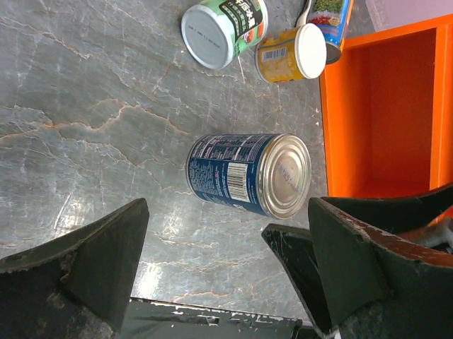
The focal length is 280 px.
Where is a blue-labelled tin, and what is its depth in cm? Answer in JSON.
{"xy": [330, 14], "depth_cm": 41.9}
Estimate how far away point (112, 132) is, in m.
0.254
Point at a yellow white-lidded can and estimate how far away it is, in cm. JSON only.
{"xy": [290, 56], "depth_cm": 34.1}
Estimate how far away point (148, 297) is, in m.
0.296
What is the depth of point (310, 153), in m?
0.511
